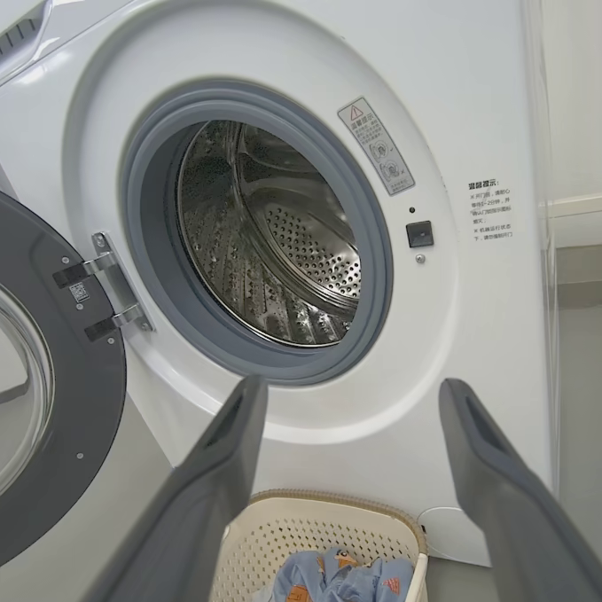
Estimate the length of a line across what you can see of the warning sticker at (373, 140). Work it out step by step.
Physical size ≈ 8.0 cm
Edge pixels: (350, 104), (406, 190)
Apparent size = sqrt((406 - 350)^2 + (190 - 104)^2) = 103 px
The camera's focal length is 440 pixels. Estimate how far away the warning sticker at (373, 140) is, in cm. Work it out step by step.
Distance = focal length * physical size / apparent size = 440 * 8.0 / 103 = 34.2 cm
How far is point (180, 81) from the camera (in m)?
0.39
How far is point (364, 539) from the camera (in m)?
0.55
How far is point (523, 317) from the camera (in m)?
0.35
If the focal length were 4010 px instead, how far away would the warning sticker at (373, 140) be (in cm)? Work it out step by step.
Distance = focal length * physical size / apparent size = 4010 * 8.0 / 103 = 311.5 cm
